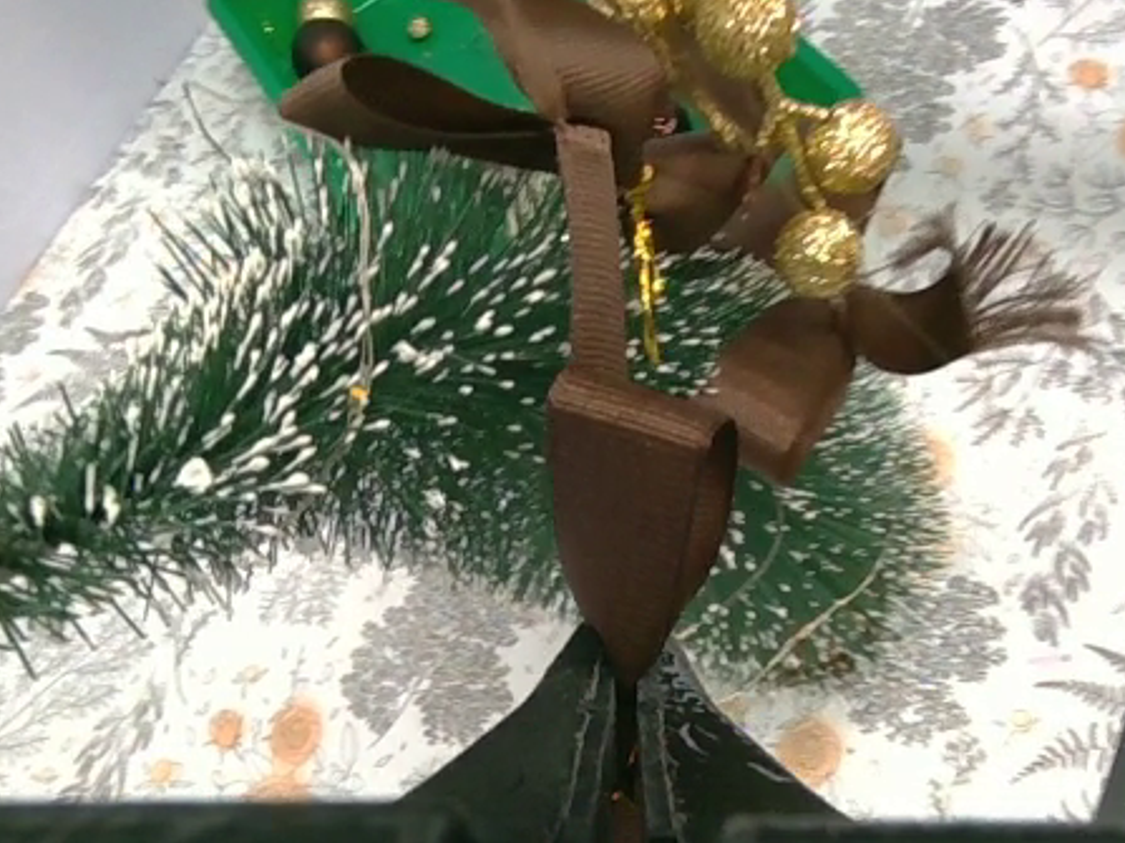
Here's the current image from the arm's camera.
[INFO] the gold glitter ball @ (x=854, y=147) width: 14 millimeters.
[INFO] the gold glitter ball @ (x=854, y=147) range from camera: 146 millimeters.
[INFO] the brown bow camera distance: 105 millimeters.
